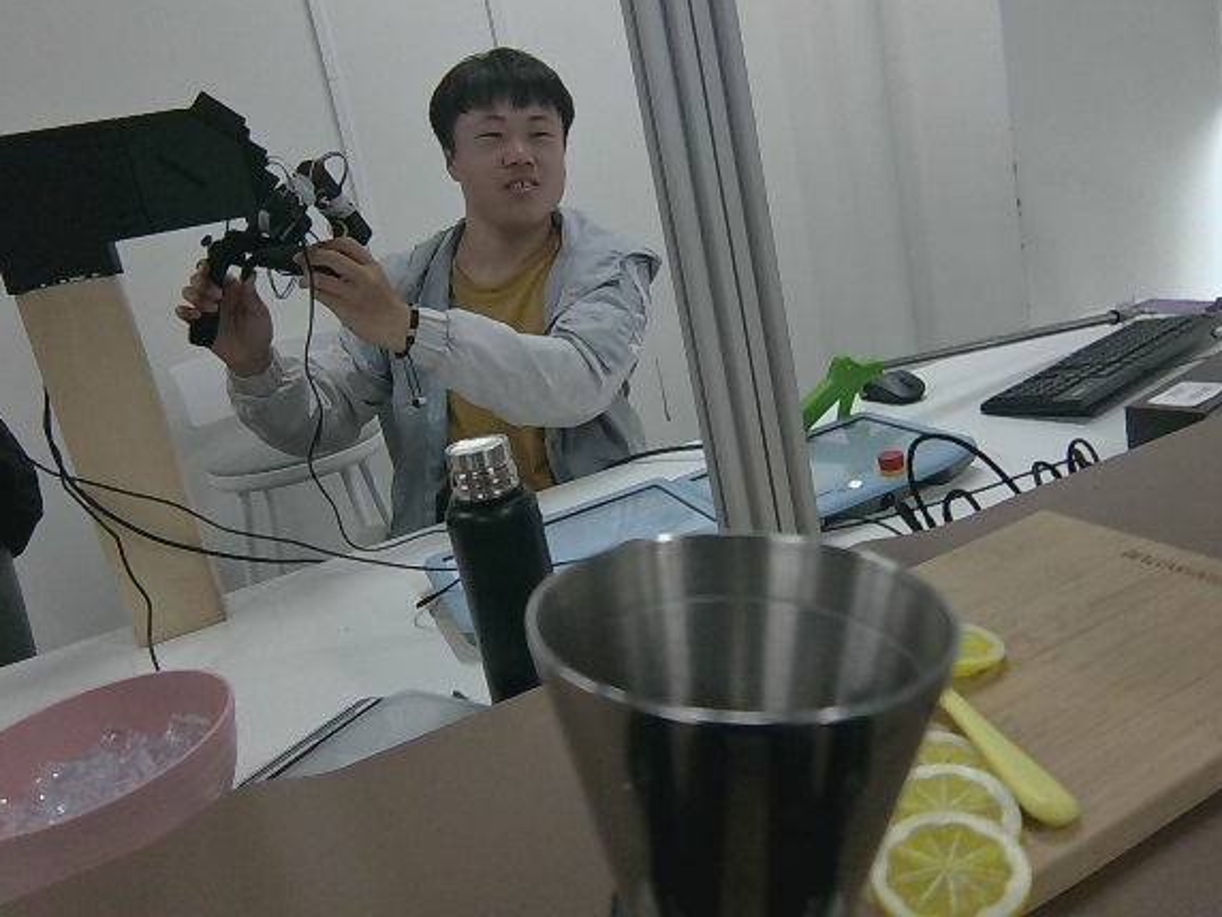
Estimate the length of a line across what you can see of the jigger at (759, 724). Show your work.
Real size ≈ 5.9 cm
Edge pixels: (558, 724), (928, 724)
Size in the image = 928 - 558 = 370 px
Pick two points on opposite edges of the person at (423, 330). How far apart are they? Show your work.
Real size ≈ 57.2 cm
Edge pixels: (254, 431), (602, 225)
Size in the image = √((602 - 254)² + (431 - 225)²) = 404 px
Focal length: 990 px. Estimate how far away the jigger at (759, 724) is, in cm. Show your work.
Distance = focal length · real size / size in the image = 990 · 5.9 / 370 = 15.8 cm
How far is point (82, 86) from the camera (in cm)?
210.7
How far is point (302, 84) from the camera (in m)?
2.29
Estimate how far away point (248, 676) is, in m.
0.95
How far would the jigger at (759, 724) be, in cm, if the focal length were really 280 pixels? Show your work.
Distance = focal length · real size / size in the image = 280 · 5.9 / 370 = 4.5 cm
